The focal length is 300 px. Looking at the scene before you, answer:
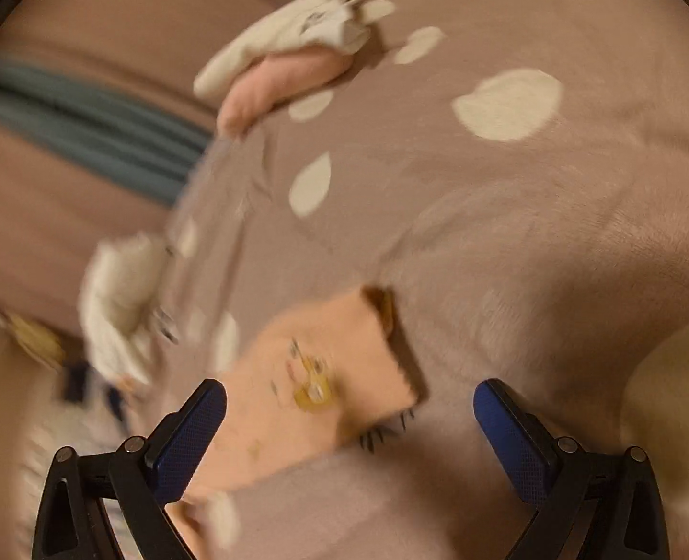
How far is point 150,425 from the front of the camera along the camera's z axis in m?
0.52

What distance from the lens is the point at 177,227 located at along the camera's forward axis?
19.71 inches

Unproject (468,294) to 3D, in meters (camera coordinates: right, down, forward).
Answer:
(0.047, 0.005, 0.104)

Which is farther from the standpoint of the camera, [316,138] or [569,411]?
[316,138]

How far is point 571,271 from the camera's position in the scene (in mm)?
76

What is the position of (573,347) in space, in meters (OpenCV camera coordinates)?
(0.071, 0.020, 0.069)

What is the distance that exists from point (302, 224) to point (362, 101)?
12.9cm

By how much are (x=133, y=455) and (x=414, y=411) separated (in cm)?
9.9

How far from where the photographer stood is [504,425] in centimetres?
7.1

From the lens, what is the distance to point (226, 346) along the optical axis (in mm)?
273

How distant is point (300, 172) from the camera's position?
0.27 meters

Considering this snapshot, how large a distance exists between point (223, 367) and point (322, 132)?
252 mm

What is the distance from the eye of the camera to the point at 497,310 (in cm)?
9.3

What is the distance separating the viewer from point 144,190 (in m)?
0.96

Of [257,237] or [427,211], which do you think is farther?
[257,237]

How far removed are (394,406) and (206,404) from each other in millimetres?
71

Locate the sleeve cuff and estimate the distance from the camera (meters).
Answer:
[332, 371], 0.137 meters

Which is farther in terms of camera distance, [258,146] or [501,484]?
[258,146]
